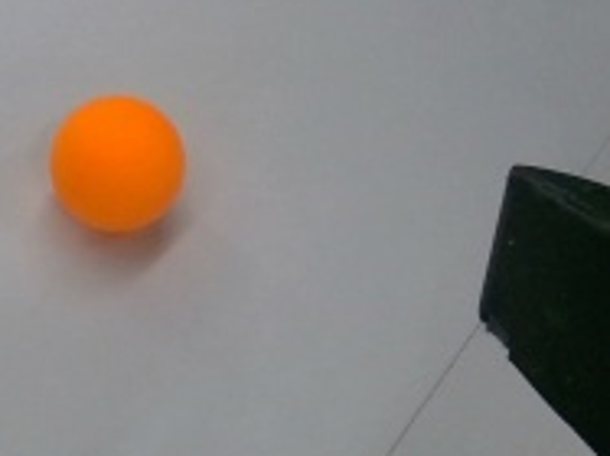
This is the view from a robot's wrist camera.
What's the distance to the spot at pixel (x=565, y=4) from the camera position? 35.9 cm
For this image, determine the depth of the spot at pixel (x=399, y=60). 30.3 cm
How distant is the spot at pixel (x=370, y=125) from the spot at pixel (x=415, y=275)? 6.4 cm
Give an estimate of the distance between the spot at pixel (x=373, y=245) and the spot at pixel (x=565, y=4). 18.3 cm
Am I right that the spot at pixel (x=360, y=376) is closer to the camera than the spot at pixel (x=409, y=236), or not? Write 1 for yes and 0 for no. 1
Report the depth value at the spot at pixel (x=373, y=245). 24.5 cm
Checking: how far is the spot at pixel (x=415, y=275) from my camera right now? 24.4 cm
